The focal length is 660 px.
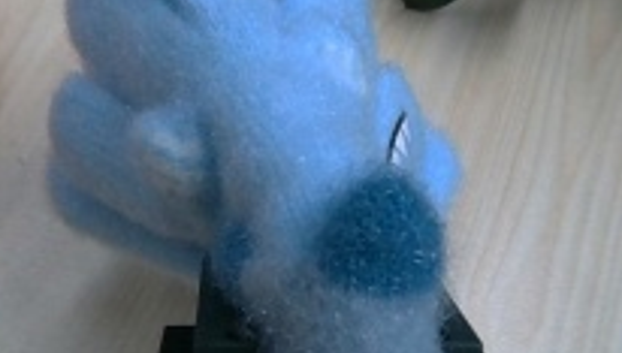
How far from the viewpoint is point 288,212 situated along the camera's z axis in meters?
0.080

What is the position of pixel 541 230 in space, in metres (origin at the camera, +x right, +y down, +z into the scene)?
(0.062, 0.015, 0.183)

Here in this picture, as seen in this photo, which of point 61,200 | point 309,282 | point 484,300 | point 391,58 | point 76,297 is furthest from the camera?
point 391,58

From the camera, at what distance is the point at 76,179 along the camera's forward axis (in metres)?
0.107

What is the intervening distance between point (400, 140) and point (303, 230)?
29 mm

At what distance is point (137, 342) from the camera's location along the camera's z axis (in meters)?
0.139

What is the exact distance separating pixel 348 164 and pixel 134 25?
36 mm

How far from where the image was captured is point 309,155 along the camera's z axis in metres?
0.084

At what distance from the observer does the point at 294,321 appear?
3.00 inches

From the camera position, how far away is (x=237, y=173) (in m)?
0.085

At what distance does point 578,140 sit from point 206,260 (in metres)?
0.147

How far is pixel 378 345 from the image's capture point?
74 mm

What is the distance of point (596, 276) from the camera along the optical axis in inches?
7.10

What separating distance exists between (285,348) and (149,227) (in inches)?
1.47

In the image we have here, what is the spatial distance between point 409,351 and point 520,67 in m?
0.159

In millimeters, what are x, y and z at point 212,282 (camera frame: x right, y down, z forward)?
(-14, 15, 89)

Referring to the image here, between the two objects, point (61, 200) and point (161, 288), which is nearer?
point (61, 200)

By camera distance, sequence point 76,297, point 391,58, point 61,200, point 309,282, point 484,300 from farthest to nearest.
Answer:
point 391,58 → point 484,300 → point 76,297 → point 61,200 → point 309,282

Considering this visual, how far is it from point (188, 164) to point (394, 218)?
2.9 centimetres

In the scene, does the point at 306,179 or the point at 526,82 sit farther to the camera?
the point at 526,82

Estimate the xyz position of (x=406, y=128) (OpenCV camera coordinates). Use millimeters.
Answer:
(14, -7, 105)

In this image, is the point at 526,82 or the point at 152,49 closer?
the point at 152,49

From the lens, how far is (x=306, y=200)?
0.080 m
